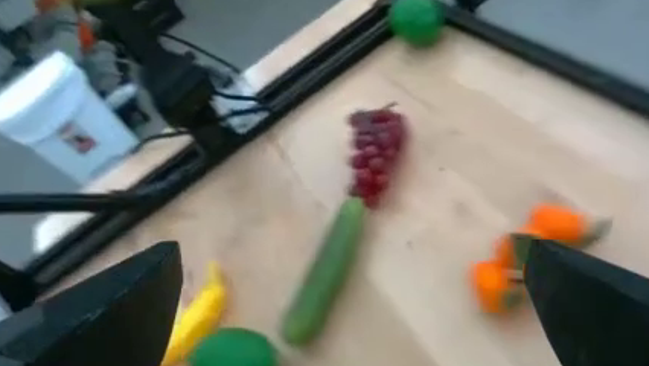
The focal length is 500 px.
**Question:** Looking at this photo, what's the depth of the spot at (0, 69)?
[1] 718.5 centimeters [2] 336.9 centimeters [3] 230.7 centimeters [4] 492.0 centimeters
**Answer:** 3

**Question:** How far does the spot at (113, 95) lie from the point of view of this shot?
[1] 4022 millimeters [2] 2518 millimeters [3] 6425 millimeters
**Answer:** 2

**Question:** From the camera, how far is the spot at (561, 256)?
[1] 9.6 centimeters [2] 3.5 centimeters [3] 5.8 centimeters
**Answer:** 1

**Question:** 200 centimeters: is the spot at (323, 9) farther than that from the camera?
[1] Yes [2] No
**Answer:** 1

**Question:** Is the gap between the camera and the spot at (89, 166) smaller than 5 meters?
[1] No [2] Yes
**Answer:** 2

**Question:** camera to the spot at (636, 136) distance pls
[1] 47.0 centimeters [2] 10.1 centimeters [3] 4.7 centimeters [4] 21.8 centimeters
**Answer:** 1

